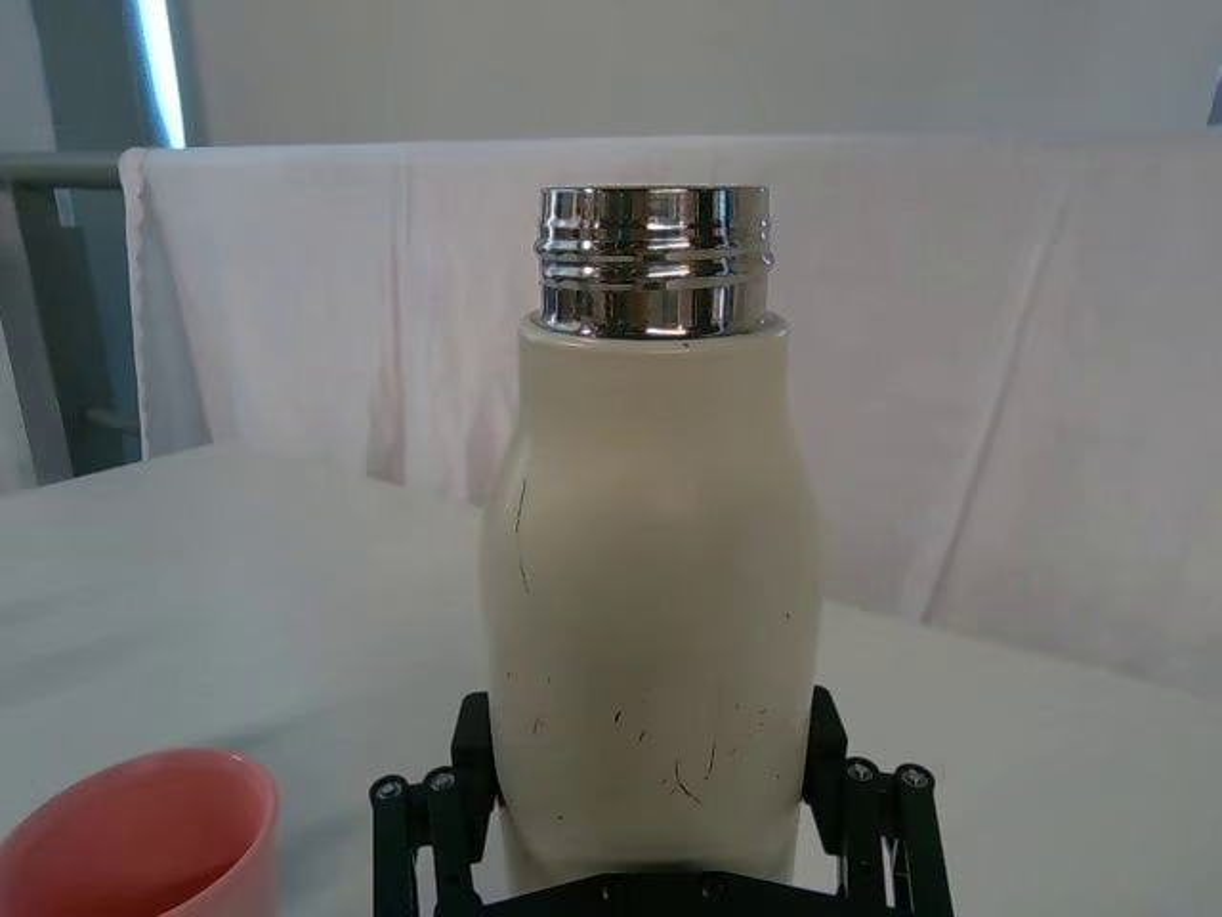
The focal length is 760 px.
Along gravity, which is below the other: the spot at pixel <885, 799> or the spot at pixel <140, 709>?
The spot at pixel <140, 709> is lower.

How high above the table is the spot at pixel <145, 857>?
It's 5.5 cm up.

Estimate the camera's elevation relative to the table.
The camera is at 24.1 cm.

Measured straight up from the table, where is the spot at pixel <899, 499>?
It's 7.0 cm up.

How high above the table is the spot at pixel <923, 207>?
It's 26.5 cm up.

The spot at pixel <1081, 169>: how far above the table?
It's 28.9 cm up.

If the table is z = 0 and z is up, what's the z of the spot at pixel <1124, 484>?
Its height is 10.5 cm.

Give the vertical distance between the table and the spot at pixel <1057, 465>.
Its height is 11.1 cm.

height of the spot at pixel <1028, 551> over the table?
Its height is 5.0 cm.

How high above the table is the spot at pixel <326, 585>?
It's 0.0 cm up.

